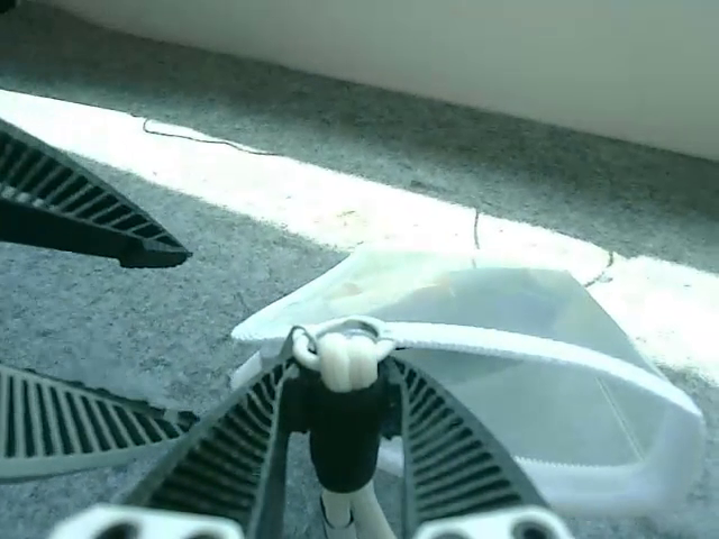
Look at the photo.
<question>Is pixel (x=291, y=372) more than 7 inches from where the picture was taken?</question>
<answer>nope</answer>
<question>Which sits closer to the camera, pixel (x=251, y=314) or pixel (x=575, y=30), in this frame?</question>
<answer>pixel (x=251, y=314)</answer>
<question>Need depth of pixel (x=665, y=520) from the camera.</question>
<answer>8.8 inches</answer>
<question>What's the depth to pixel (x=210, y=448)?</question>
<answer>3.4 inches</answer>
